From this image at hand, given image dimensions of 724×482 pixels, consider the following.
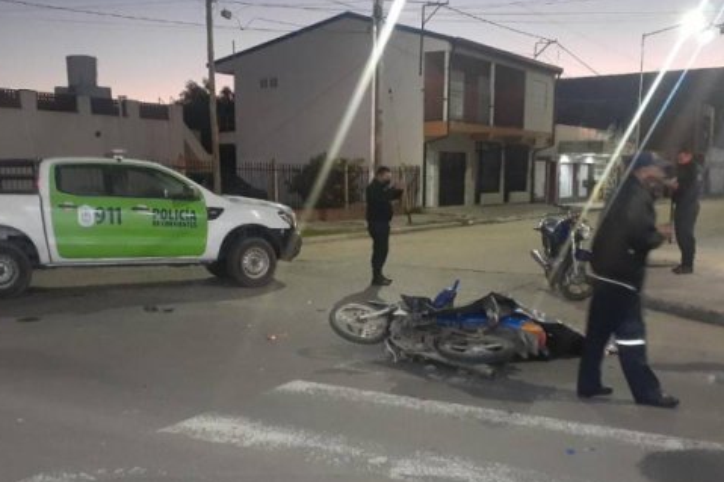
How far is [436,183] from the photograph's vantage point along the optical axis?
103 feet

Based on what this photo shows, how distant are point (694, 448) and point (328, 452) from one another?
2.28 metres

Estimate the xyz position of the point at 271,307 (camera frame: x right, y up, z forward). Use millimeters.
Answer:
(-1149, -842, 9635)

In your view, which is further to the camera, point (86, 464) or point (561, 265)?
point (561, 265)

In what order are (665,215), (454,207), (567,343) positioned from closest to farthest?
(567,343)
(665,215)
(454,207)

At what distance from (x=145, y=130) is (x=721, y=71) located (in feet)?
192

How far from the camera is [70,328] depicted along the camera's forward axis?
8.28 metres

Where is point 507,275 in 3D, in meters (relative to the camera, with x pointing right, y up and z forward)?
(2.36, -0.57, 12.53)

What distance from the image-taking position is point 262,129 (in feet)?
108

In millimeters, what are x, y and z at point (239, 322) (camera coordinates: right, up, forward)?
(-1400, -933, 8679)

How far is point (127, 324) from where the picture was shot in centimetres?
855

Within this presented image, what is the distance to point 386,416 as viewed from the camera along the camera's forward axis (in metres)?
5.41

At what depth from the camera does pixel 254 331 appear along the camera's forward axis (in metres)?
8.20

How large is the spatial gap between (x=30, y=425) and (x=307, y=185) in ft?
68.4

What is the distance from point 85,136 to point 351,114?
10.1 metres

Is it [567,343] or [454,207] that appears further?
[454,207]

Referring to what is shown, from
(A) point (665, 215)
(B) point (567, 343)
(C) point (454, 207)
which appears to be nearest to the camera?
(B) point (567, 343)

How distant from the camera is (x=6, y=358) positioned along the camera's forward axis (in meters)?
6.94

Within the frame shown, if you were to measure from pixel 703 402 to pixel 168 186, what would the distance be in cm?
748

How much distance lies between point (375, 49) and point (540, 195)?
19.9 meters

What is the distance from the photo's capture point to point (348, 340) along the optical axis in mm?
7381

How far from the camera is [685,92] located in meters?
66.6

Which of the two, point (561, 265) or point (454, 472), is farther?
point (561, 265)
